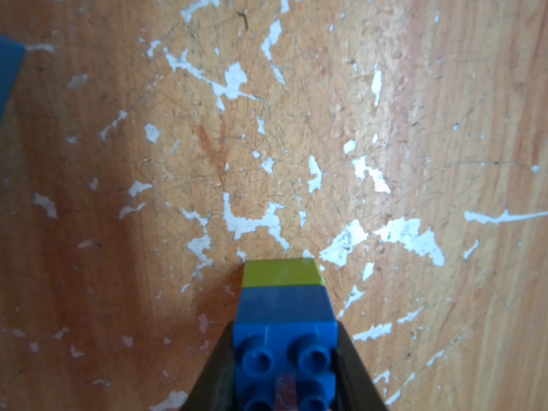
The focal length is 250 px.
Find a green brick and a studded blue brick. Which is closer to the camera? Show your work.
Green brick: pixel (267, 272), depth: about 9.7 cm
Studded blue brick: pixel (286, 325), depth: about 7.1 cm
Comparison: 7.1 < 9.7
Answer: studded blue brick
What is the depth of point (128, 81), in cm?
8.7
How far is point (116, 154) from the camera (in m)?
0.091
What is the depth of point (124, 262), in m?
0.100
